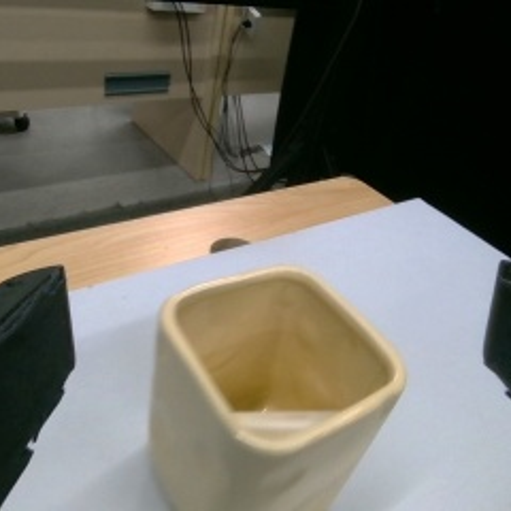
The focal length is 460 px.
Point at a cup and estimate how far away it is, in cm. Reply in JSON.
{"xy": [277, 386], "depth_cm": 26.7}
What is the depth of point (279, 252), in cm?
42.1
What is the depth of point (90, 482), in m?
0.235
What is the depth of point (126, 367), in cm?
29.5
